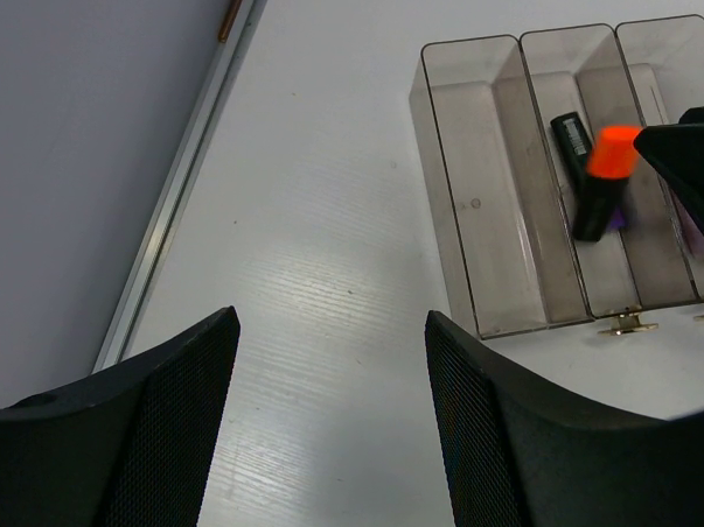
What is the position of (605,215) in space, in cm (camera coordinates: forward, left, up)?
(34.0, -18.9, 3.6)

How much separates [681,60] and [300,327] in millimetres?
396

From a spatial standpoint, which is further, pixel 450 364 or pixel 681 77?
pixel 681 77

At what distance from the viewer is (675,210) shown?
333 mm

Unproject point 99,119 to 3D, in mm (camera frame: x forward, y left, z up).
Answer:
(308, 172, 99)

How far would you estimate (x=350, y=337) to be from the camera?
14.22 inches

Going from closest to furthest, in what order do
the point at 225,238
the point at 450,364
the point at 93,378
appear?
1. the point at 93,378
2. the point at 450,364
3. the point at 225,238

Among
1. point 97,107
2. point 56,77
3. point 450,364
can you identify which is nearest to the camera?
point 450,364

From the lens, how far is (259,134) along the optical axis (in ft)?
1.287

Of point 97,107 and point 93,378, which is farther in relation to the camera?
point 97,107

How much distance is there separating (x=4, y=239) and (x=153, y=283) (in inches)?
4.75

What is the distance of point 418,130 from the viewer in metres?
0.395

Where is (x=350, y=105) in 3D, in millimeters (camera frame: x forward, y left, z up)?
(401, 1, 139)

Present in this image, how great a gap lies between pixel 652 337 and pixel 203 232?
14.79 inches

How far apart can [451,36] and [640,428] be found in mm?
444

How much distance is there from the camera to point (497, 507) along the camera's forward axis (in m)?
0.078

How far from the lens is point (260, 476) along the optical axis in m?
0.338

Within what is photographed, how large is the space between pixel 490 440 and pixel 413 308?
0.287m

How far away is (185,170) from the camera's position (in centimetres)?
39.5

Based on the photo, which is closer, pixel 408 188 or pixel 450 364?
pixel 450 364

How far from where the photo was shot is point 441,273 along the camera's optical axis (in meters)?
0.375

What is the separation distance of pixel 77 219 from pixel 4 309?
0.075 metres

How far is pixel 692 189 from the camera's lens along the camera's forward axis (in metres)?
0.237
